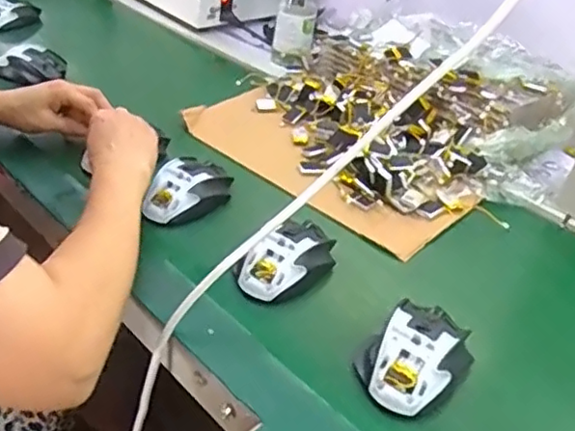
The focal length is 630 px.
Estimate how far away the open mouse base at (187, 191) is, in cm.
70.3
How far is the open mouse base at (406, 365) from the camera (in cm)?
51.3
